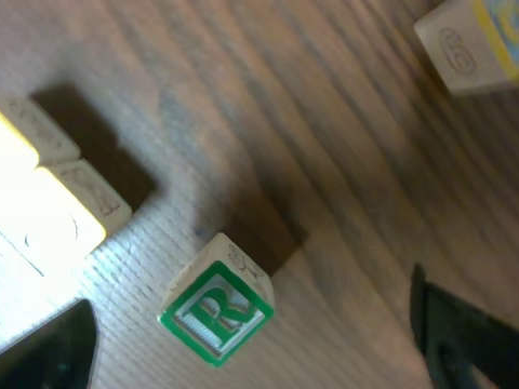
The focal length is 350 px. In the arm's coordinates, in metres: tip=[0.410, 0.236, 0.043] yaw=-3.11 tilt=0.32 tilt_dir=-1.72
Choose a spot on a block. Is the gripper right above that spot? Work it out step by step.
Block: pixel (493, 41)
Going straight down, the gripper lands at: (240, 293)
Offset right in the picture ≈ 0.076 m
Offset up in the picture ≈ 0.079 m
Picture right, in the arm's axes = (cos(yaw), sin(yaw)) = (cos(-3.11), sin(-3.11)) = (-1.000, -0.032)
Picture up, in the arm's axes = (-sin(yaw), cos(yaw)) = (0.032, -1.000)
Move = offset right · picture right + offset up · picture up = 0.076 · (-1.000, -0.032) + 0.079 · (0.032, -1.000) = (-0.073, -0.081) m
New position = tip + move = (0.410, 0.236) + (-0.073, -0.081) = (0.337, 0.155) m
Length of the move = √((-0.073)² + (-0.081)²) = 0.109 m
Lined up (within 0.02 m)? 0.109 ≥ 0.02, so no
